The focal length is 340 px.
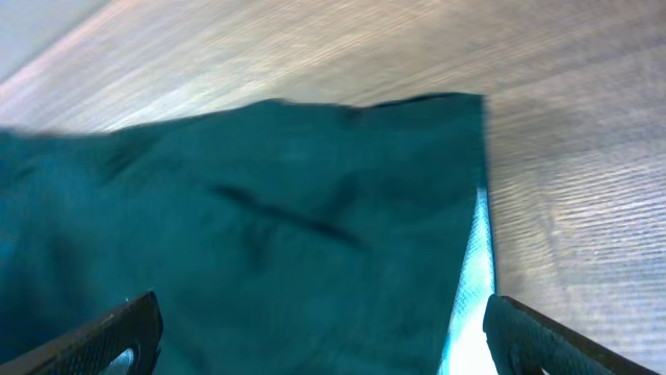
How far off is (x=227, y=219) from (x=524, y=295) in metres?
0.187

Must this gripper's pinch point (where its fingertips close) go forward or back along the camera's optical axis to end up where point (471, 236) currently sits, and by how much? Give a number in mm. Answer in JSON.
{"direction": "forward", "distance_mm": 80}

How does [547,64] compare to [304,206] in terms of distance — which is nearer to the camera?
[547,64]

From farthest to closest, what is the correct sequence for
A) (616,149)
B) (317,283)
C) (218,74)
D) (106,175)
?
(106,175) → (218,74) → (317,283) → (616,149)

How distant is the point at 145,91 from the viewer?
303 mm

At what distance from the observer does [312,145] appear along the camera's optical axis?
0.221m

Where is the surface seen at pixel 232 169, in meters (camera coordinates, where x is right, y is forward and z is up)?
(-0.071, 0.245, 0.012)

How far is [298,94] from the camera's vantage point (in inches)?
9.18

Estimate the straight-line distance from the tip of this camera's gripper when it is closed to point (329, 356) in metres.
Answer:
0.118

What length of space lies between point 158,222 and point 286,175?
0.122 metres

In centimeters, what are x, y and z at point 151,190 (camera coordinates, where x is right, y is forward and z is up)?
(-14.7, 27.7, -0.3)

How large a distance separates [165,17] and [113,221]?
0.623 feet

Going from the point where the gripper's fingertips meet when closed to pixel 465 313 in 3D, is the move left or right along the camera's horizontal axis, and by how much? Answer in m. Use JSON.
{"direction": "right", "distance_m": 0.069}

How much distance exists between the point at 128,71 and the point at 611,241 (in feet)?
1.258

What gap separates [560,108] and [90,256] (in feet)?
1.213

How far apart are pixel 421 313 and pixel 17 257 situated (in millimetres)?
410

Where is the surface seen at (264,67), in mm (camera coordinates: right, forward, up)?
(-48, 249, 88)

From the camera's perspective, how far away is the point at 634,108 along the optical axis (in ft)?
0.507

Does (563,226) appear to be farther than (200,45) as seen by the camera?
No

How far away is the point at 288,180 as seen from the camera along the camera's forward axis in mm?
224

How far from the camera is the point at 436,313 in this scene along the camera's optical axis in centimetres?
17.5

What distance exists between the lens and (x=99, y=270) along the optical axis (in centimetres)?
29.1

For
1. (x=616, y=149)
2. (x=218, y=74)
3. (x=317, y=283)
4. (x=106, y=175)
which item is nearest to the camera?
(x=616, y=149)

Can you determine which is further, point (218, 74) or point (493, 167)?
point (218, 74)

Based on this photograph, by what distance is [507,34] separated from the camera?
183mm

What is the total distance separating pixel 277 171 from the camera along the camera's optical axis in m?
0.229

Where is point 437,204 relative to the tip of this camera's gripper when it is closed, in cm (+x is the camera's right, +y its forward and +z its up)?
(5.9, 8.9, 2.5)
